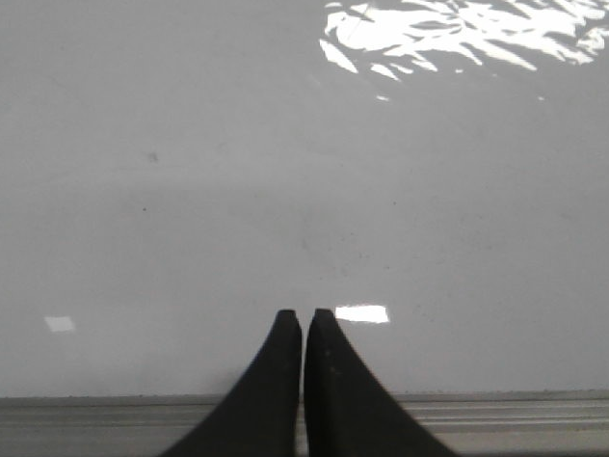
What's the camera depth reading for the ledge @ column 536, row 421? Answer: about 15.0cm
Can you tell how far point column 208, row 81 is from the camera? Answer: about 15.9cm
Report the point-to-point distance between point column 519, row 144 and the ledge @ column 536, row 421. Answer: about 8.7cm
